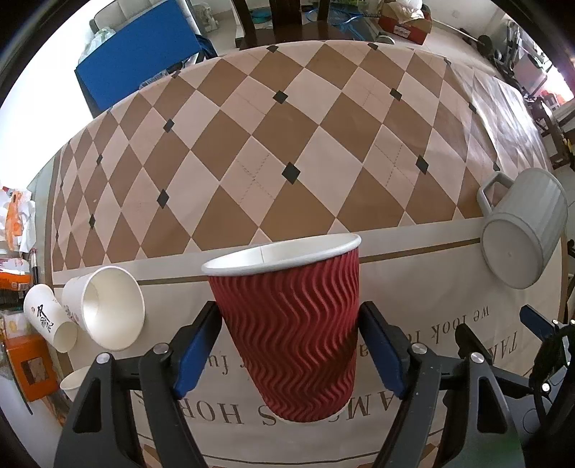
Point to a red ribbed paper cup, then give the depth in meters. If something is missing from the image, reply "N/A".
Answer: (291, 324), 0.085 metres
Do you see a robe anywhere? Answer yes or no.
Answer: No
